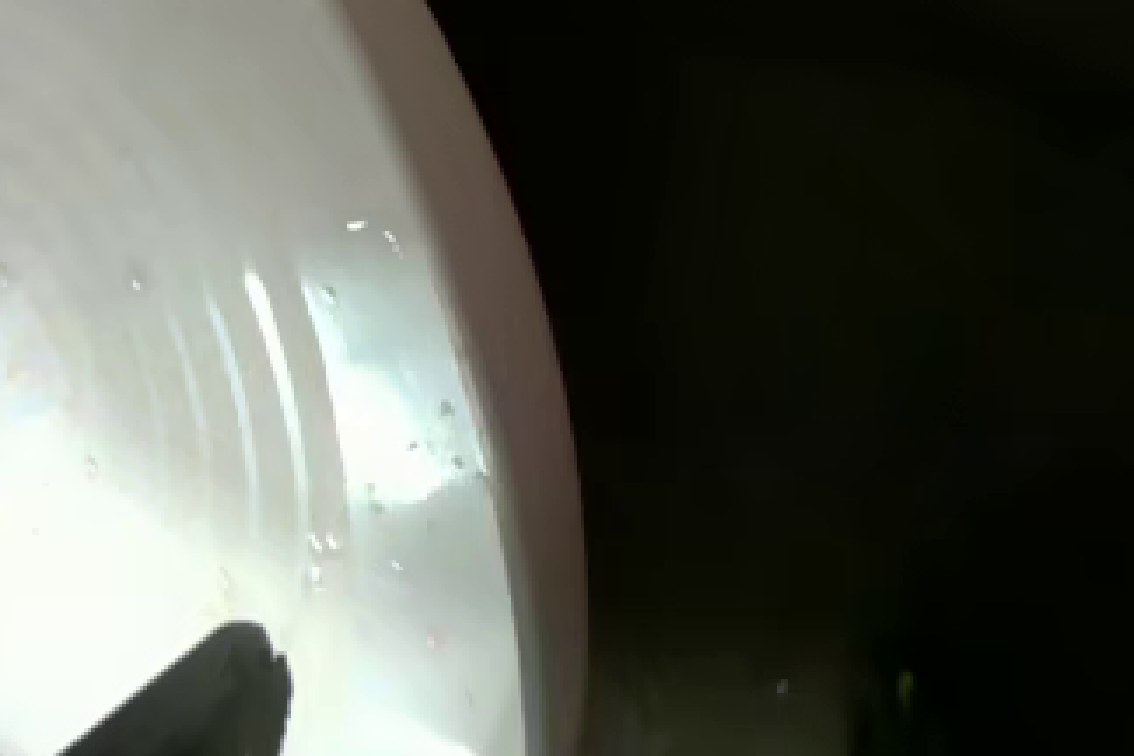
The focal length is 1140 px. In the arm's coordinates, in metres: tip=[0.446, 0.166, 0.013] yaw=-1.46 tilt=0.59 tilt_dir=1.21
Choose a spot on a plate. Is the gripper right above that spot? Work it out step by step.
Plate: at (19, 232)
Where the gripper would land: (649, 603)
Offset right in the picture: about -0.074 m
Offset up in the picture: about 0.031 m
Picture right, in the arm's axes = (cos(yaw), sin(yaw)) = (cos(-1.46), sin(-1.46)) = (0.111, -0.994)
Picture up, in the arm's axes = (-sin(yaw), cos(yaw)) = (0.994, 0.111)
Move = offset right * picture right + offset up * picture up = -0.074 * (0.111, -0.994) + 0.031 * (0.994, 0.111) = (0.023, 0.077) m
Goal = tip + move = (0.446, 0.166) + (0.023, 0.077) = (0.469, 0.243) m
Distance to move = sqrt(0.023^2 + 0.077^2) = 0.080 m
Lined up (within 0.02 m)? 0.080 >= 0.02, so no
